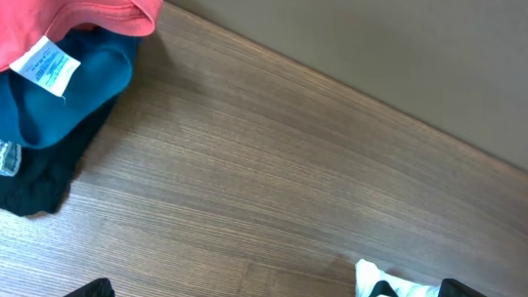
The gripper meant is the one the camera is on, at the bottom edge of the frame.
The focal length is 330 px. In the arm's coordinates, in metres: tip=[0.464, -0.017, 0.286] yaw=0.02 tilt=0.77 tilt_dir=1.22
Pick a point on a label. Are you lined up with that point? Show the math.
Label: at (47, 66)
Spot straight below the gripper: (189, 269)
Error right in the picture ≈ -0.129 m
Error up in the picture ≈ 0.156 m
Picture right, in the arm's axes = (cos(yaw), sin(yaw)) = (cos(0.02), sin(0.02)) = (1.000, 0.020)
Picture up, in the arm's axes = (-sin(yaw), cos(yaw)) = (-0.020, 1.000)
Move = error right · picture right + error up · picture up = -0.129 · (1.000, 0.020) + 0.156 · (-0.020, 1.000) = (-0.132, 0.153) m
Goal = tip + move = (0.464, -0.017) + (-0.132, 0.153) = (0.332, 0.136) m
Length of the move = √((-0.132)² + 0.153²) = 0.202 m
Lined up (within 0.02 m)? 0.202 ≥ 0.02, so no
